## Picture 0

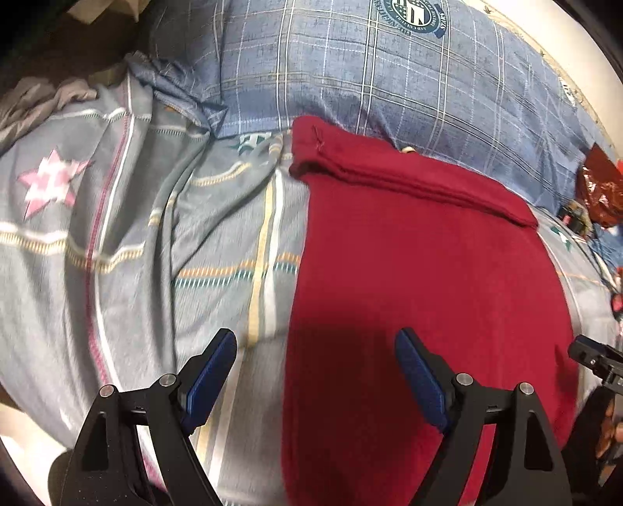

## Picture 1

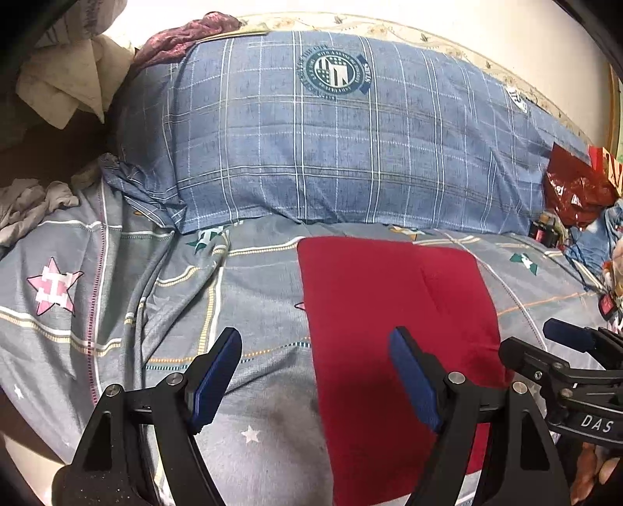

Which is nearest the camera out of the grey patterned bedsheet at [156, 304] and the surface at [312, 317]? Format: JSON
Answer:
{"estimate": "surface at [312, 317]"}
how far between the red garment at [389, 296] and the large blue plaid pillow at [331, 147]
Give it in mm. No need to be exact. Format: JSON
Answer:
{"estimate_mm": 334}
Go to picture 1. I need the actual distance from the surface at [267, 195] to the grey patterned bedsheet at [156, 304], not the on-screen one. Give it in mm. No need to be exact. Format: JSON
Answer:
{"estimate_mm": 285}
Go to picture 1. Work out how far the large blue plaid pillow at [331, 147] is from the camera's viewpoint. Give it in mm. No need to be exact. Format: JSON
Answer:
{"estimate_mm": 427}
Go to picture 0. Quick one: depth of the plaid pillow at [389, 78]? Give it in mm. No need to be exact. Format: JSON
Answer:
{"estimate_mm": 285}
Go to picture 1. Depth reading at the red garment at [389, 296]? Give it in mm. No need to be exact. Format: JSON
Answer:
{"estimate_mm": 222}
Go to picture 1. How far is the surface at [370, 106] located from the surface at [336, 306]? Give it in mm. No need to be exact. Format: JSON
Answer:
{"estimate_mm": 423}
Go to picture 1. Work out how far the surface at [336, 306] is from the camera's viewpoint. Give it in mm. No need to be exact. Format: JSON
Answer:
{"estimate_mm": 219}
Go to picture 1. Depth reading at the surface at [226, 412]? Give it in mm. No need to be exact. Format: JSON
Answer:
{"estimate_mm": 190}
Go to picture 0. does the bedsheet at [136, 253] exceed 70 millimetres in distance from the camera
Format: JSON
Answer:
{"estimate": true}
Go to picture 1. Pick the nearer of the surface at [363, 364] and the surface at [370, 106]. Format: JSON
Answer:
{"estimate": "surface at [363, 364]"}
